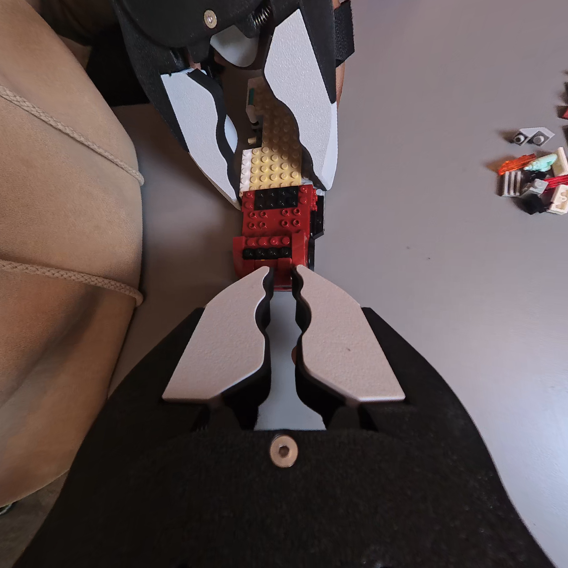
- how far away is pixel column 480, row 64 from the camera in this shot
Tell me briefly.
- About 17.3 cm from the camera.
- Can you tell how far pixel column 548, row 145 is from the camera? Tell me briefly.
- 15.3 cm or so.
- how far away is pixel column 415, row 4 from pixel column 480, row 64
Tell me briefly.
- About 7.9 cm.
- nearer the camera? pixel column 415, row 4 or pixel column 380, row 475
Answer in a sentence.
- Pixel column 380, row 475 is the nearer one.
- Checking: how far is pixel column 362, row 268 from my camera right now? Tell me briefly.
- 17.1 cm from the camera.
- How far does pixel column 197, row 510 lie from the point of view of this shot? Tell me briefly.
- Estimated at 4.2 cm.
